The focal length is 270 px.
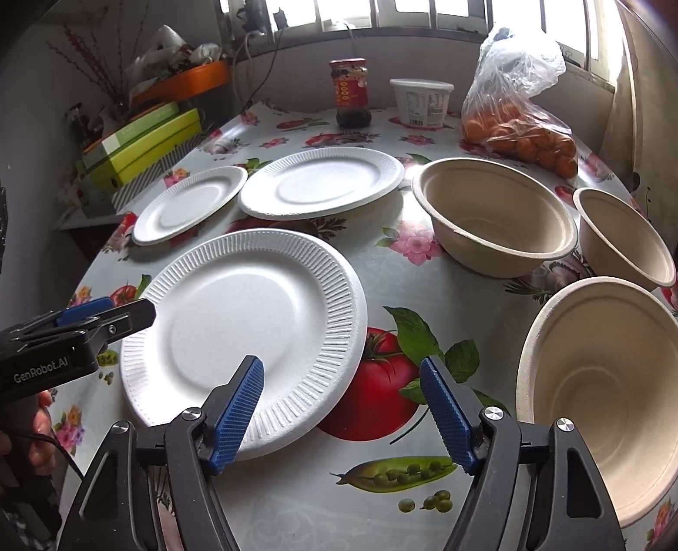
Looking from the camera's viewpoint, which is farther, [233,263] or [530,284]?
[233,263]

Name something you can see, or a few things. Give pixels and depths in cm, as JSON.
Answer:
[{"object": "sauce jar", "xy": [351, 93], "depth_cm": 39.1}, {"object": "white tub", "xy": [421, 102], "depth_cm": 37.7}]

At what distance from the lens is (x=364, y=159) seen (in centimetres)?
30.3

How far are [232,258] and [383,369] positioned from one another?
0.144m

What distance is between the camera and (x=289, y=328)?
15.9cm

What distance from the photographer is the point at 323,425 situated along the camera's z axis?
12.1 cm

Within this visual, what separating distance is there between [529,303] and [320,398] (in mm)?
153

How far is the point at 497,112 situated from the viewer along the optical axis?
309 mm

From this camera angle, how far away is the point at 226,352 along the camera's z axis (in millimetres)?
151

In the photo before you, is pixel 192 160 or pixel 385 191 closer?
pixel 385 191

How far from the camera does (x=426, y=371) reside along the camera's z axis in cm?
10.2

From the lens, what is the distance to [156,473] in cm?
9.9

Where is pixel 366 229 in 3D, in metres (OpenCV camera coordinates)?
(0.023, -0.039, 0.222)

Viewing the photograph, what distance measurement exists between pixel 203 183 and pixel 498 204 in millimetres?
385

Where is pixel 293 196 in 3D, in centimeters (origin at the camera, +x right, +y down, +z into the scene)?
(-4.7, -8.2, 26.5)

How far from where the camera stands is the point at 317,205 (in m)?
0.239

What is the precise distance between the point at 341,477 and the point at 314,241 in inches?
6.12

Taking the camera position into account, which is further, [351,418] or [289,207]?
[289,207]
